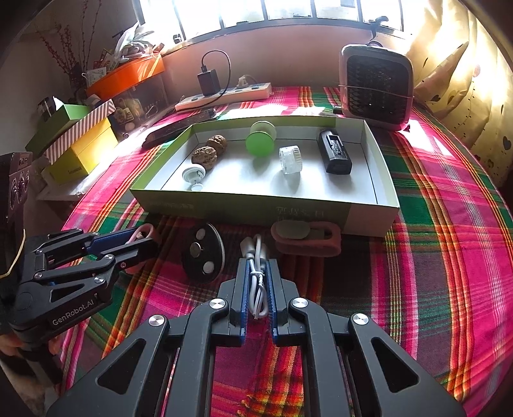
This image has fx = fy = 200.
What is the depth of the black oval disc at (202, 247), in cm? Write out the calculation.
Real size ~ 4.2 cm
Edge pixels: (201, 224), (204, 283)
Size in pixels = sqrt((204 - 201)**2 + (283 - 224)**2) = 59 px
Distance = focal length * real size / size in pixels = 200 * 4.2 / 59 = 14.2 cm
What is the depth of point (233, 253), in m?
0.153
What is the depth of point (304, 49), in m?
0.399
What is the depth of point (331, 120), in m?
0.208
